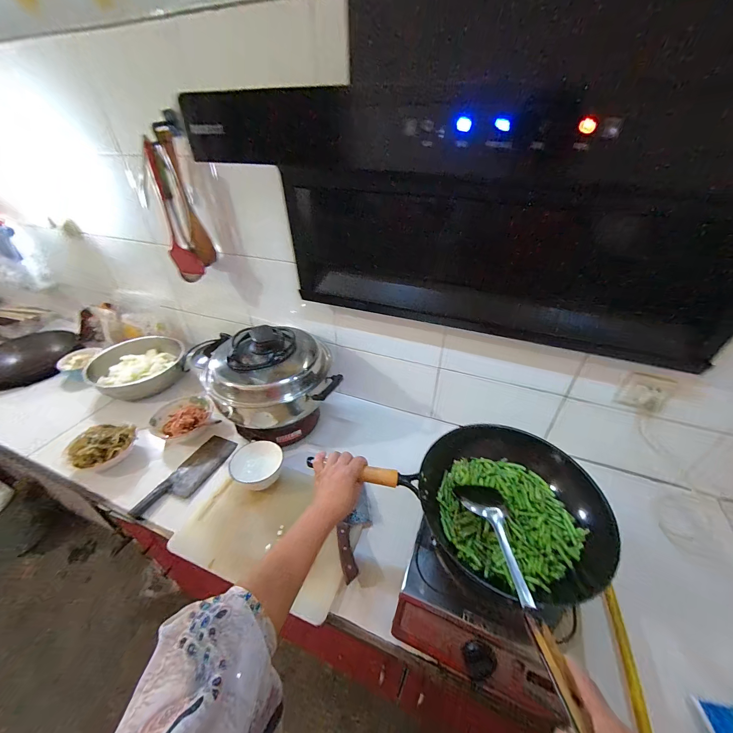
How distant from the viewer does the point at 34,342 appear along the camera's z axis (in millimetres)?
1413

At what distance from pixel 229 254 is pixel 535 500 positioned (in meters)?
1.038

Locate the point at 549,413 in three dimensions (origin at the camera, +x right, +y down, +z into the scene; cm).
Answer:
(49.2, 12.7, 85.4)

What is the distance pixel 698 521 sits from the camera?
74.1 cm

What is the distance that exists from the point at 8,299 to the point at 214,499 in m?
1.567

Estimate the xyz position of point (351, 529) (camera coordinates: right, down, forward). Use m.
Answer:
(-0.035, 0.379, 0.736)

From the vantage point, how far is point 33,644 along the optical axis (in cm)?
113.1

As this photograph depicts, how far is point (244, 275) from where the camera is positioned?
39.97 inches

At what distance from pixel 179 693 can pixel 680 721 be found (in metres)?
0.747

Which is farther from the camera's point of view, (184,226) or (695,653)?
(184,226)

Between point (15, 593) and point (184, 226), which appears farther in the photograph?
point (15, 593)

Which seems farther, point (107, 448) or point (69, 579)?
point (69, 579)

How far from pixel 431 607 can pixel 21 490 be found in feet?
5.898

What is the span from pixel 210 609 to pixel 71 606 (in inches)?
59.46

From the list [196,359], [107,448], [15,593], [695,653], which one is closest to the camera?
[695,653]

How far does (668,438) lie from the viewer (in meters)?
0.798

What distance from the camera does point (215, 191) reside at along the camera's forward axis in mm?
898

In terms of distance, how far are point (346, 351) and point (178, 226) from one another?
1.909ft

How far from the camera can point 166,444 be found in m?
0.941

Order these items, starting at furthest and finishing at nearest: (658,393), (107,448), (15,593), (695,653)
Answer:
(15,593) > (107,448) > (658,393) > (695,653)

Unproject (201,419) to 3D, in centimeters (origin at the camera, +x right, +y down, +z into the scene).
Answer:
(-51.9, 16.6, 99.8)

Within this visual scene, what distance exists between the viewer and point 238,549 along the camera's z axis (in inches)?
27.90

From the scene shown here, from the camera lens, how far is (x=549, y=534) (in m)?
0.562
